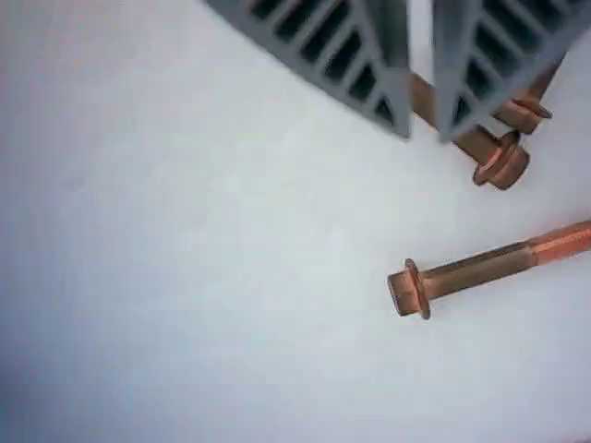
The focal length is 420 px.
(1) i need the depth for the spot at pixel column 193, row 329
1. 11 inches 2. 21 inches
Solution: 1
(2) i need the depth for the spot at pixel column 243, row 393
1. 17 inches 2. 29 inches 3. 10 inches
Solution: 3
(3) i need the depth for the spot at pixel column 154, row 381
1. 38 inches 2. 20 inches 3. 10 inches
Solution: 3
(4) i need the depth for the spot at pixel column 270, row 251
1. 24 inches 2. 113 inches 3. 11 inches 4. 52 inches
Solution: 3
